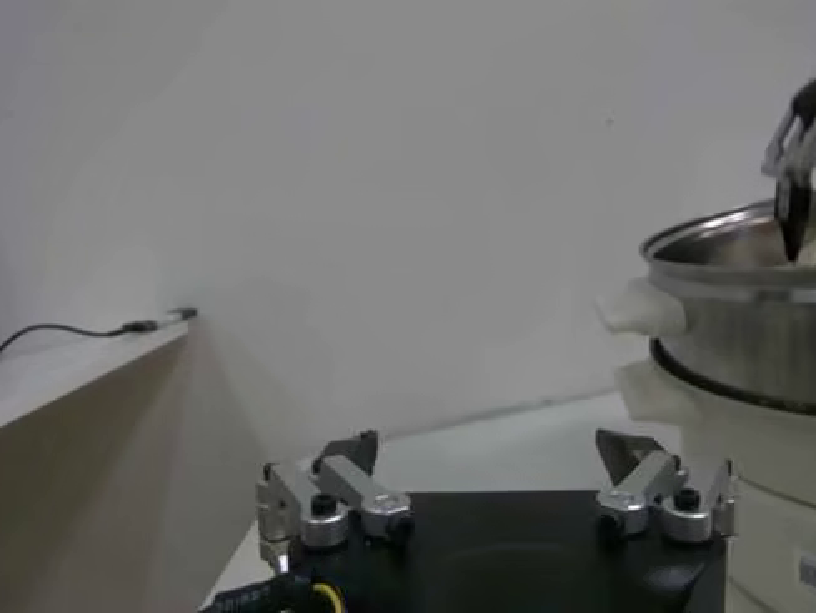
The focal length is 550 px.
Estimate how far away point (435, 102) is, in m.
0.63
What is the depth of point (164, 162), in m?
0.65
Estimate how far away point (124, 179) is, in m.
0.66
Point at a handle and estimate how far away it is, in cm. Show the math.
Pixel: (641, 312)
Edges: (597, 308), (683, 308)
Size in pixels = 683 - 597 = 86 px
Physical size ≈ 5.5 cm
Depth = focal length · physical size / size in pixels = 550 · 5.5 / 86 = 35.2 cm
